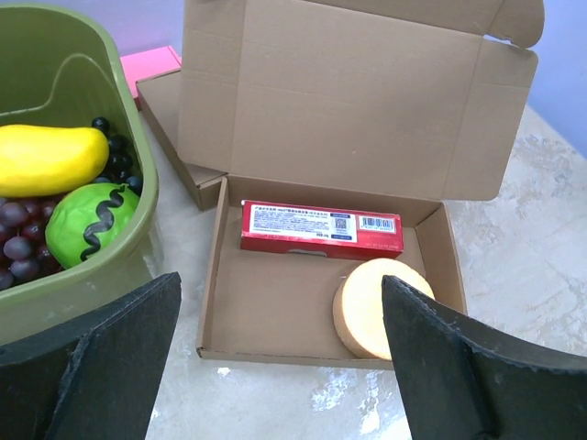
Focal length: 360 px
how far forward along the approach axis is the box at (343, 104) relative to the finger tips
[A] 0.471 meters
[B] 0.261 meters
B
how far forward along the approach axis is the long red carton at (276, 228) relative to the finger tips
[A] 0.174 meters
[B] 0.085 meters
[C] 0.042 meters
A
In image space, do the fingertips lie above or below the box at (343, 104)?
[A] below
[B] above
A
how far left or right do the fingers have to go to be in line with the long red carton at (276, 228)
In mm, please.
15 millimeters to the left.
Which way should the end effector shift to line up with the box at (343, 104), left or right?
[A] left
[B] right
B
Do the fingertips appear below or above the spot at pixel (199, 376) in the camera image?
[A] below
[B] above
B
